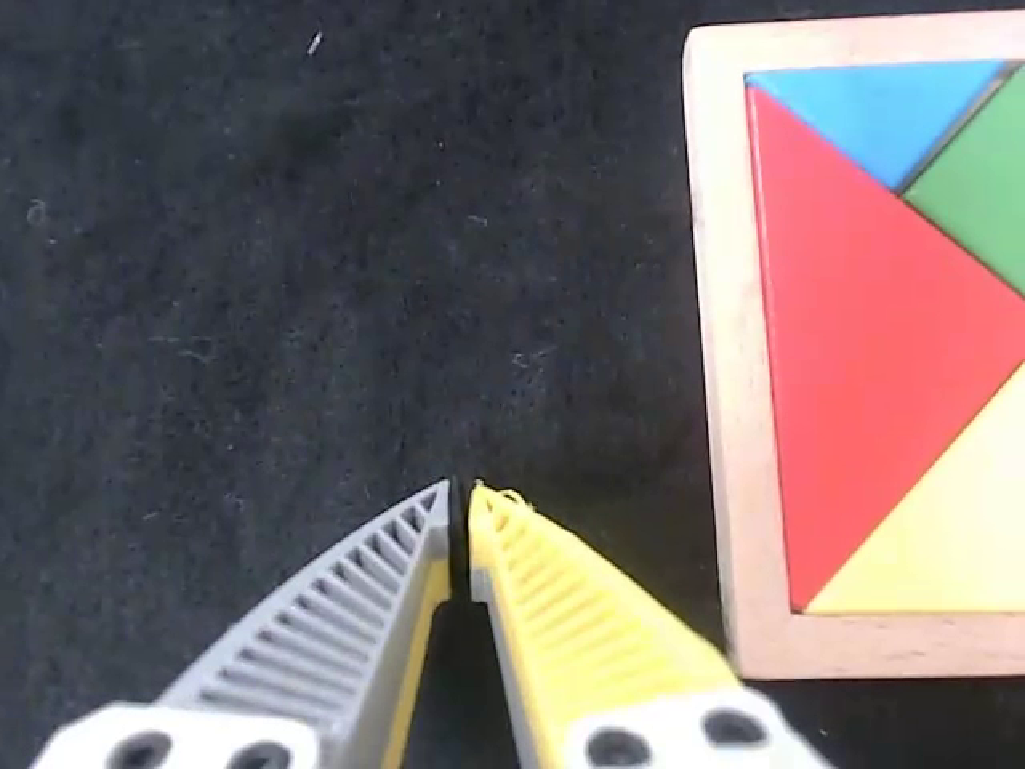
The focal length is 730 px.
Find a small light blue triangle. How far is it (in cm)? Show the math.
Location: (888, 112)
Endpoints: (874, 67), (881, 182)
Span in the image = √((881 − 874)² + (182 − 67)²) = 115 px
True span ≈ 2.3 cm
Depth = focal length × true span / span in the image = 730 × 2.3 / 115 = 14.6 cm
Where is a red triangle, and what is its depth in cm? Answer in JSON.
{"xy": [894, 335], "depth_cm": 13.0}
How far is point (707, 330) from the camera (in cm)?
13.5
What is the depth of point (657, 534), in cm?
13.2
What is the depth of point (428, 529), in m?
0.11
